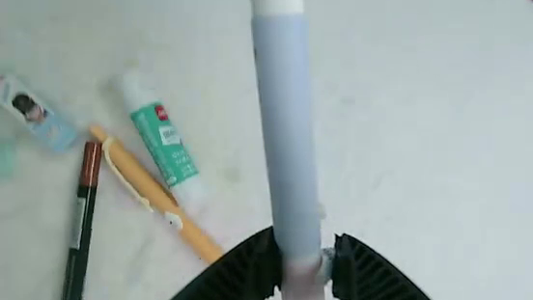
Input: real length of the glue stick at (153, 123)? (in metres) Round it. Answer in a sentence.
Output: The span of the glue stick at (153, 123) along its longest direction is 0.10 m.
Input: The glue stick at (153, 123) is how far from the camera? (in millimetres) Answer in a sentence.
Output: The glue stick at (153, 123) lies at roughly 255 mm from the camera.
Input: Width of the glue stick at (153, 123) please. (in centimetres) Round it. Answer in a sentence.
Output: For the glue stick at (153, 123), the width is 2 cm.
